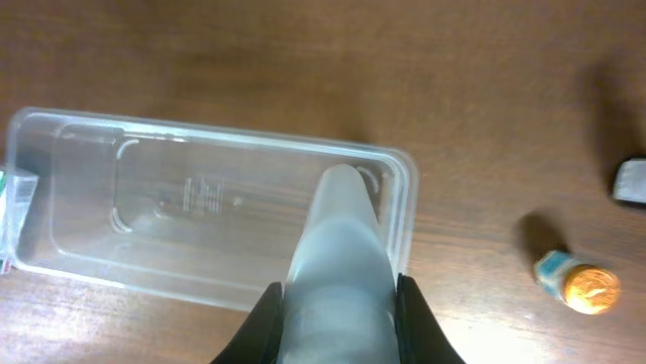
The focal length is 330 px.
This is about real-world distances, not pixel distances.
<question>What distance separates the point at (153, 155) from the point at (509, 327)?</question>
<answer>~40.9 cm.</answer>
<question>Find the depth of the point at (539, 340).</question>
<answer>~32.3 cm.</answer>
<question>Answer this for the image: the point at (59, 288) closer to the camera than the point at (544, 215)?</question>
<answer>No.</answer>
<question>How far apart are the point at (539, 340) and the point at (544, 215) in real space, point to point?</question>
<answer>~12.5 cm.</answer>
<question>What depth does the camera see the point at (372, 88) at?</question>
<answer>~32.6 cm.</answer>
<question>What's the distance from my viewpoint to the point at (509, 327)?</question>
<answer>~32.5 cm.</answer>
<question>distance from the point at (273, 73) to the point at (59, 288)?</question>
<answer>~34.7 cm.</answer>
